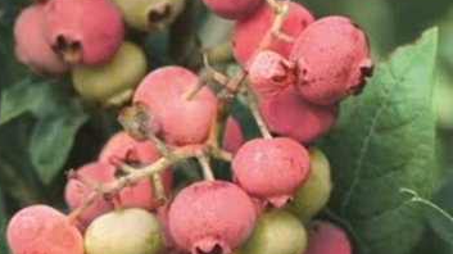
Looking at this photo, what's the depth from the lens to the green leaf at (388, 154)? The depth is 421 mm.
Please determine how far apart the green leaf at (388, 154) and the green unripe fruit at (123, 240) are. I get 64 mm.
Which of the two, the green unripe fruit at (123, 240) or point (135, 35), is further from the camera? Point (135, 35), by depth.
